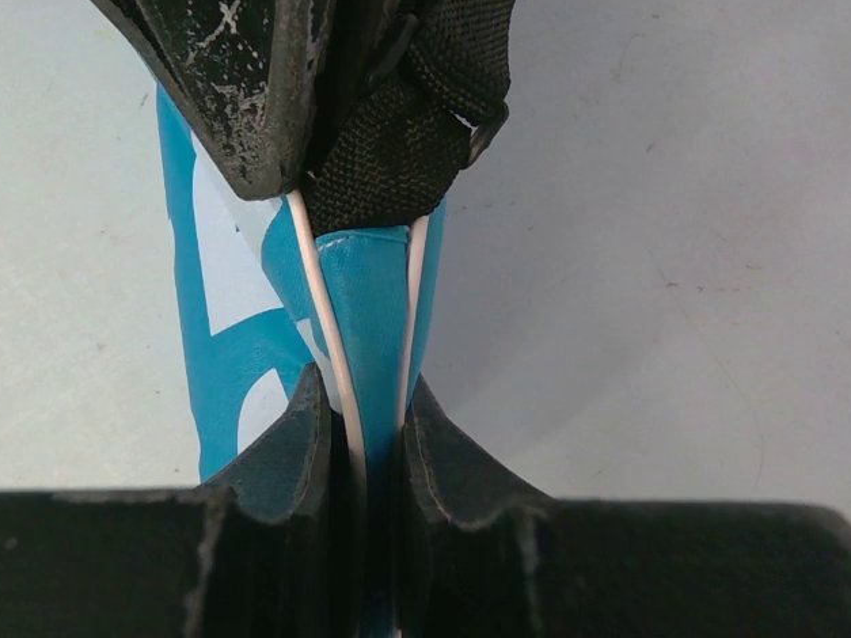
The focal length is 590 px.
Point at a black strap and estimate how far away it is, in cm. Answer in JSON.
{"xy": [405, 148], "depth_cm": 9.8}
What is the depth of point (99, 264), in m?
0.304
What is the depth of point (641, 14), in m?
0.376
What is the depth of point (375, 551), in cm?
10.1
